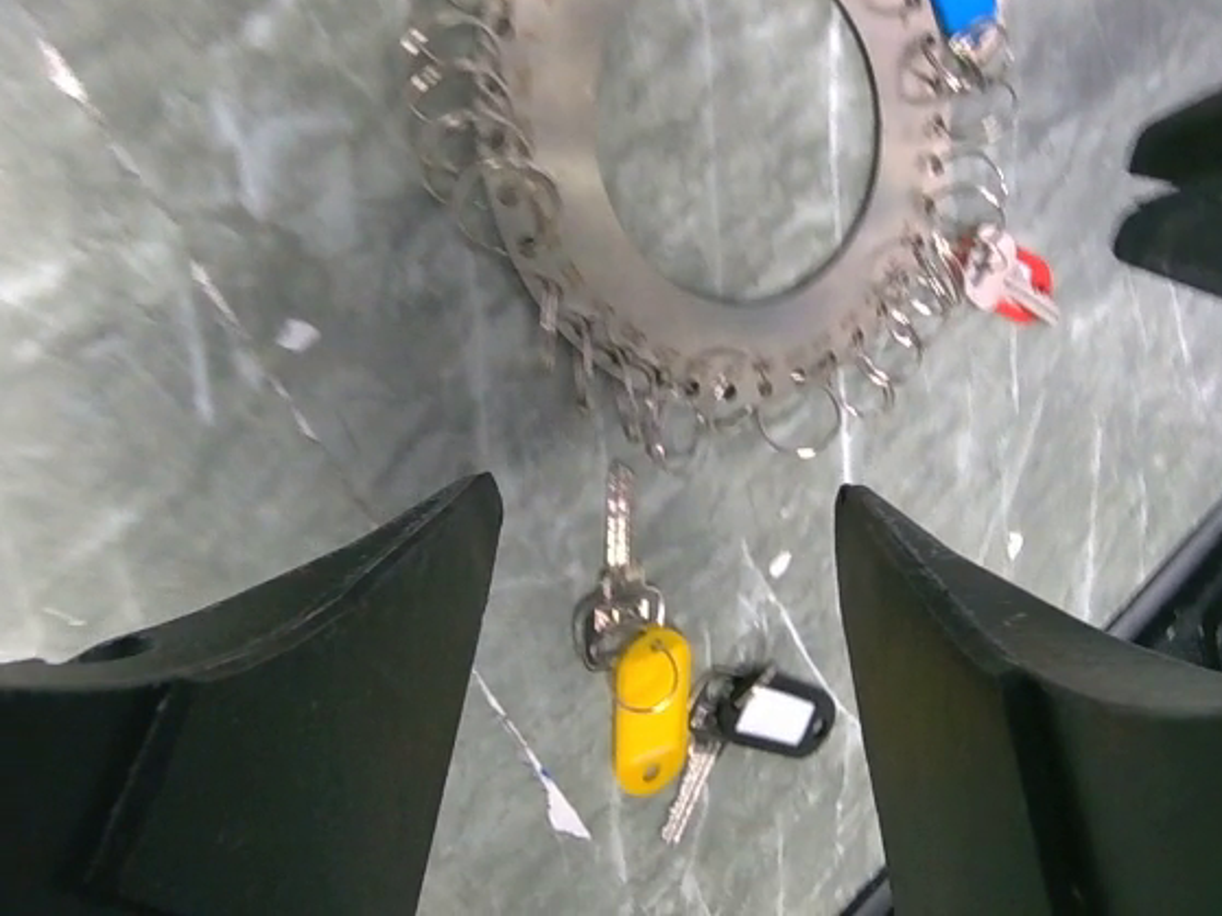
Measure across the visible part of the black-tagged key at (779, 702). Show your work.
Real size: about 2.3 cm
Opposite edges: (761, 748), (790, 676)
Size in pixels = sqrt((790 - 761)^2 + (748 - 676)^2) = 78 px
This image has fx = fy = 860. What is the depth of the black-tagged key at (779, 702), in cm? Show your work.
Depth = focal length * real size / size in pixels = 860 * 2.3 / 78 = 25.4 cm
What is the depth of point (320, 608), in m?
0.088
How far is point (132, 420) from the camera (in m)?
0.155
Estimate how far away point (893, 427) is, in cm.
26.2
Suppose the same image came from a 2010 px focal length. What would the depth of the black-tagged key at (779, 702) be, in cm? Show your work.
Depth = focal length * real size / size in pixels = 2010 * 2.3 / 78 = 59.3 cm
